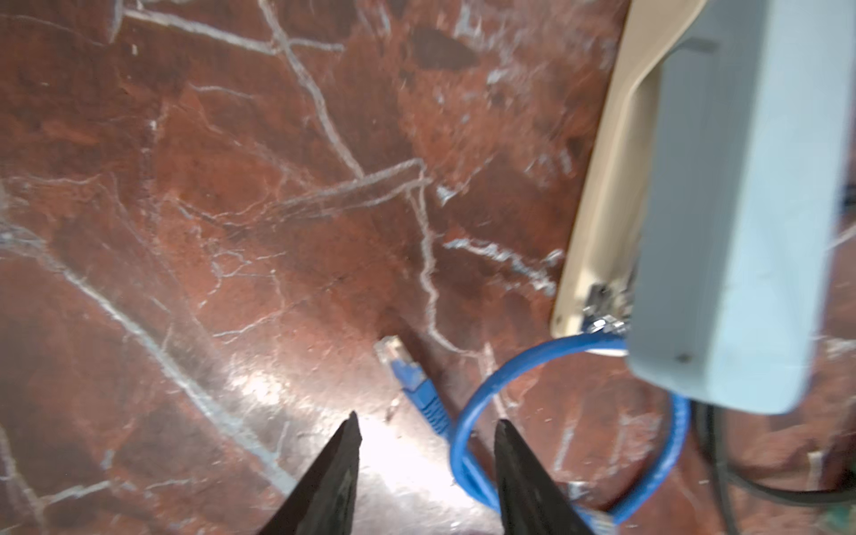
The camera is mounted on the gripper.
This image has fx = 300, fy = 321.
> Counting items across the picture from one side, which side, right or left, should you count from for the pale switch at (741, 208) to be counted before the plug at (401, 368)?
right
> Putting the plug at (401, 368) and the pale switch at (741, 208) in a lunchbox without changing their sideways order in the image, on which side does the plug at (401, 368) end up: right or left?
left
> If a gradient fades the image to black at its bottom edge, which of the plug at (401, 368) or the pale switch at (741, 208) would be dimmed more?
the plug
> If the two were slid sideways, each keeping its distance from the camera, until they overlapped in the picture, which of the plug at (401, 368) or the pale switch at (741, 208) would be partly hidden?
the plug
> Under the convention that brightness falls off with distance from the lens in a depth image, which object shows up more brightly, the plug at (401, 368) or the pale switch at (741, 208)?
the pale switch
